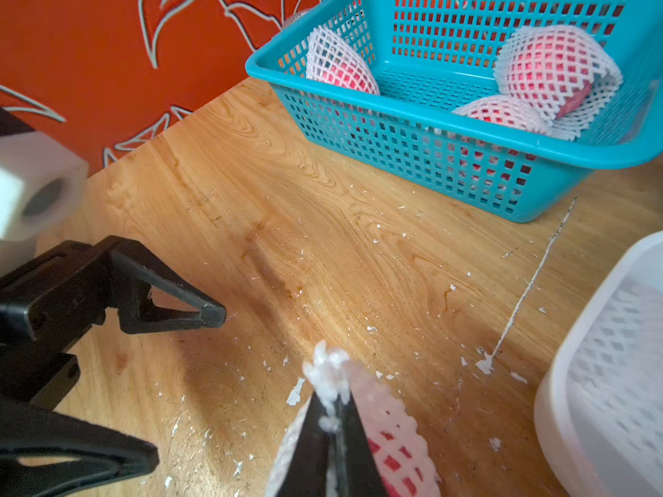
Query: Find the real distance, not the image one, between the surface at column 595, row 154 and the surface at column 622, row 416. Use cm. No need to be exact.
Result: ~12 centimeters
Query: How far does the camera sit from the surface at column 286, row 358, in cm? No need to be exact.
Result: ~23 centimeters
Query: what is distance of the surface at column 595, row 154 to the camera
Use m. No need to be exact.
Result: ~0.15 meters
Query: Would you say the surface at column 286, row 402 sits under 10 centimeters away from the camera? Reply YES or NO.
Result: NO
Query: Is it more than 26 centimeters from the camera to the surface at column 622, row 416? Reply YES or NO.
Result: NO
